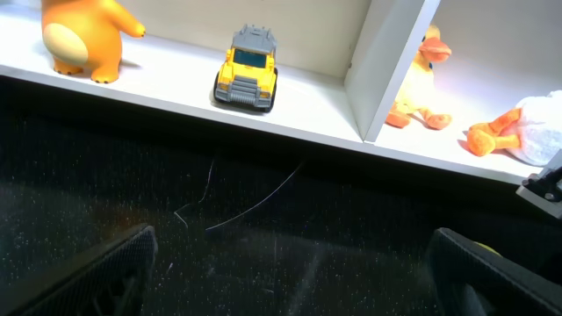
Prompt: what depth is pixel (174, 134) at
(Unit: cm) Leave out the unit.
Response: 39.9

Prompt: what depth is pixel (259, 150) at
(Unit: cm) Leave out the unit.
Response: 40.9

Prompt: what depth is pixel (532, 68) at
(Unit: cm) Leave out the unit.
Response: 38.9

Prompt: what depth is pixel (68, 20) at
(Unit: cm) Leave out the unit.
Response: 24.6

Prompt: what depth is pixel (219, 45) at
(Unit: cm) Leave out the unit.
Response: 44.4

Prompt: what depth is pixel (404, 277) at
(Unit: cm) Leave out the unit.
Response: 27.9

